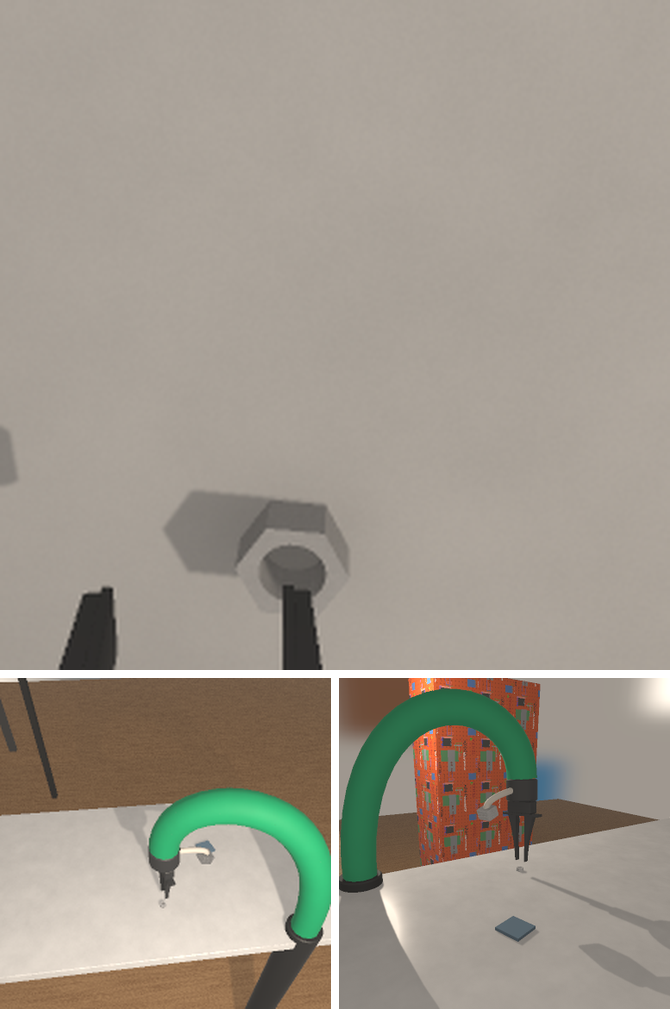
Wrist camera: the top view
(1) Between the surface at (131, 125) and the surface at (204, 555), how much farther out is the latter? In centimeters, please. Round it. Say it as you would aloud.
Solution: Three centimetres.
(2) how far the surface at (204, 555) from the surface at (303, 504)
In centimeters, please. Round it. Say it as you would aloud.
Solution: Two centimetres.
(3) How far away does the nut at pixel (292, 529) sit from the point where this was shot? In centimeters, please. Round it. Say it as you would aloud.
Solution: Seventeen centimetres.
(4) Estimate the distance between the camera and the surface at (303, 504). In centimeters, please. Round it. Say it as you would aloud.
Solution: Seventeen centimetres.
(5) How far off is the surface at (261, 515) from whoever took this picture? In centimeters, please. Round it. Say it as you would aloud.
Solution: Seventeen centimetres.
